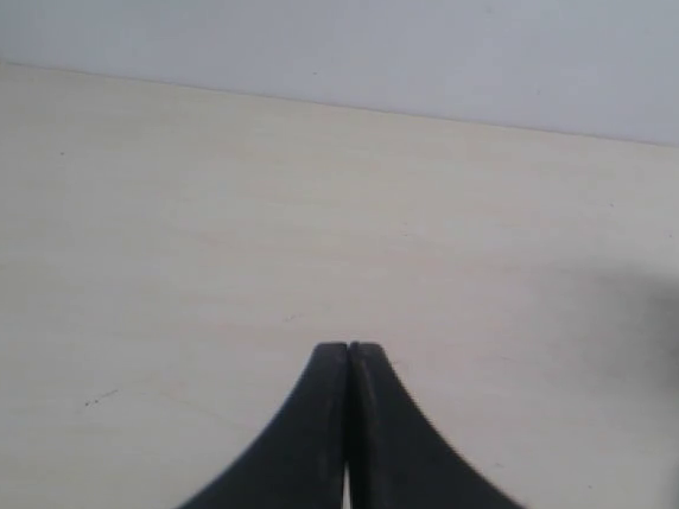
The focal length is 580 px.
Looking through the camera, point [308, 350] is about 35.8 cm away.
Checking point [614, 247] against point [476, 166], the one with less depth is point [614, 247].
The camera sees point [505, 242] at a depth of 47.4 cm.
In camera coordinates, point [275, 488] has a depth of 6.9 cm.
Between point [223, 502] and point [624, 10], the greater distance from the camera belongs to point [624, 10].
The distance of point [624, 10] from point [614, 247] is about 25.6 cm.
